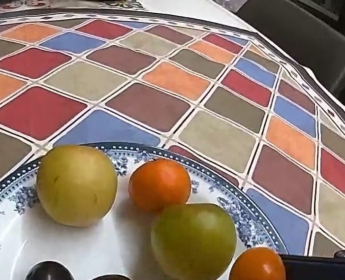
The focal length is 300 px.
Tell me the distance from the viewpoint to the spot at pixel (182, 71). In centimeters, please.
38.5 centimeters.

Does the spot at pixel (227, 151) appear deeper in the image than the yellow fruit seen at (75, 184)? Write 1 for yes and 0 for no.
1

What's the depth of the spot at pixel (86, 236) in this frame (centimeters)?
16.9 centimeters.

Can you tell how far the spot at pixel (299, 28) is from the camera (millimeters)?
685 millimeters.

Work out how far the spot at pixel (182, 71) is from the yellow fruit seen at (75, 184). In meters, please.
0.269 meters.

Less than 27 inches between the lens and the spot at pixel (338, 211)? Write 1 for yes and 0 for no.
1

